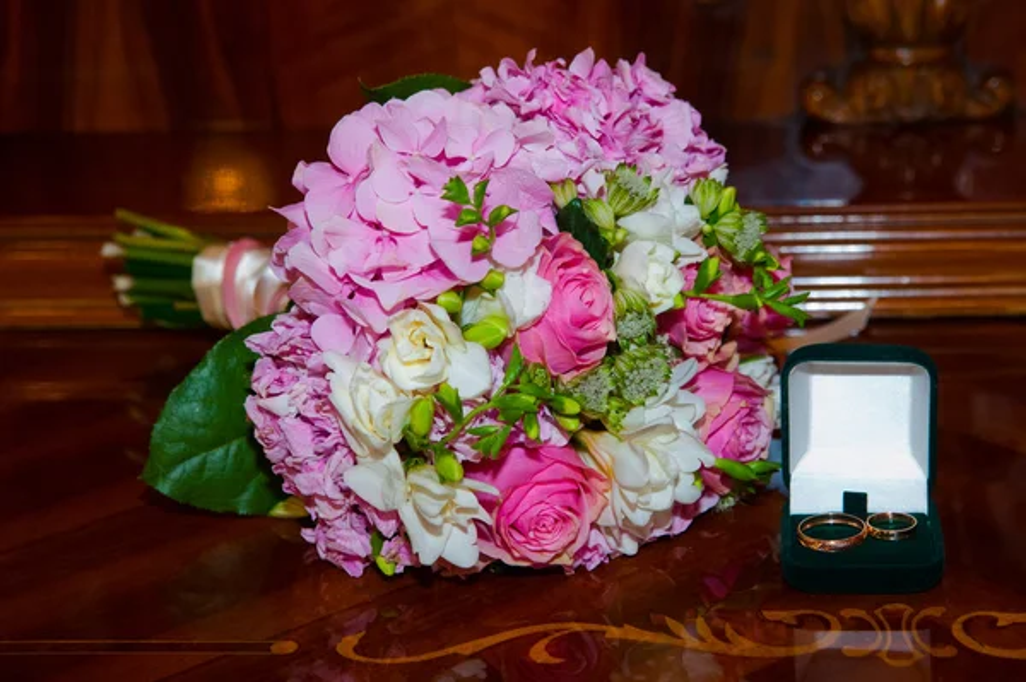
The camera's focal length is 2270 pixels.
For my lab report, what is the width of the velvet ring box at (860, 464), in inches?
2.0
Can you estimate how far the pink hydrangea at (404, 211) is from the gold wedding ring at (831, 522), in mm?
176
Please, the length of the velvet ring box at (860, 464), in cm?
8.1
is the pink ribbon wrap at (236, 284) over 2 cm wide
Yes.
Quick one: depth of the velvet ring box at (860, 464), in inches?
29.6
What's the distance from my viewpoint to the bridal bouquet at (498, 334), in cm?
68.2
